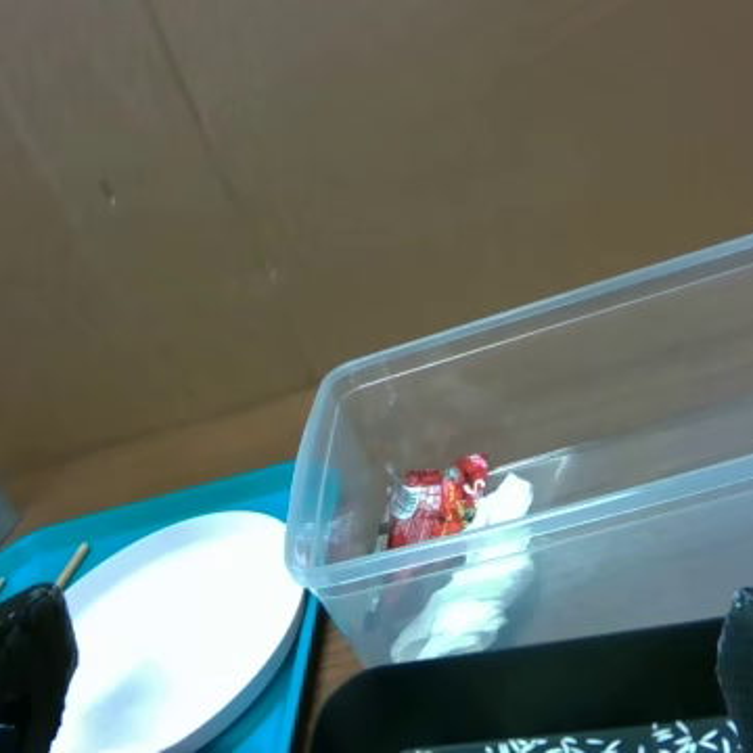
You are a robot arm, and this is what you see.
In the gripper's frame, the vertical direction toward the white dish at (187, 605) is down.
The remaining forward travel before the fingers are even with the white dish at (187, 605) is 24.7cm.
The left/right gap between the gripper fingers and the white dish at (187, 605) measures 12.9cm left.
